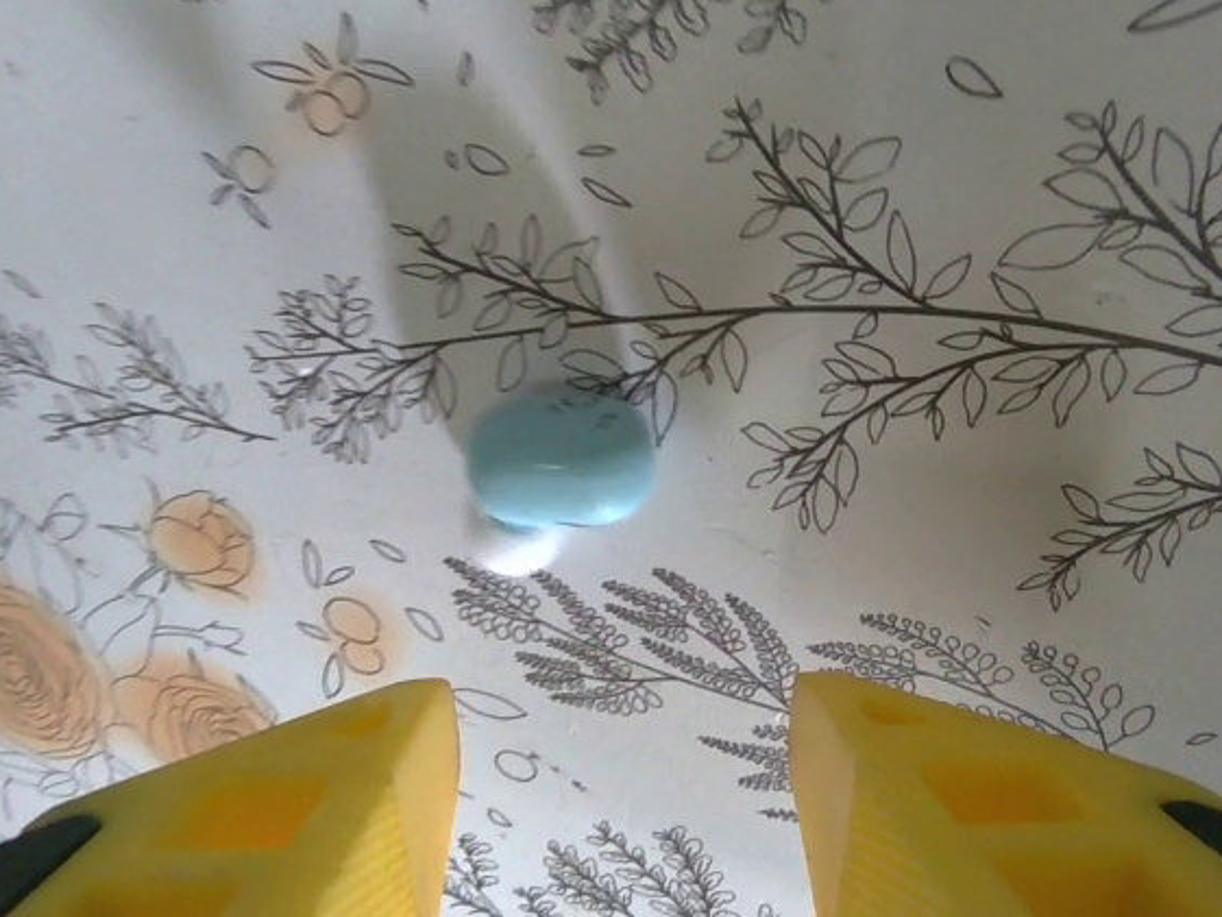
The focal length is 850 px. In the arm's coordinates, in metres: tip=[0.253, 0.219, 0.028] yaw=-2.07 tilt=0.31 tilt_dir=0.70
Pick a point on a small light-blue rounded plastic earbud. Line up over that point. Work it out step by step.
Small light-blue rounded plastic earbud: at (560, 460)
Spot straight below the gripper: (662, 625)
Offset right in the picture ~ -0.011 m
Offset up in the picture ~ 0.025 m
Picture right, in the arm's axes = (cos(yaw), sin(yaw)) = (cos(-2.07), sin(-2.07)) = (-0.479, -0.878)
Picture up, in the arm's axes = (-sin(yaw), cos(yaw)) = (0.878, -0.479)
Move = offset right * picture right + offset up * picture up = -0.011 * (-0.479, -0.878) + 0.025 * (0.878, -0.479) = (0.027, -0.002) m
Goal = tip + move = (0.253, 0.219) + (0.027, -0.002) = (0.280, 0.217) m
Distance to move = sqrt(0.027**2 + (-0.002)**2) = 0.027 m
Lined up before the move (within 0.02 m)? 0.027 >= 0.02, so no
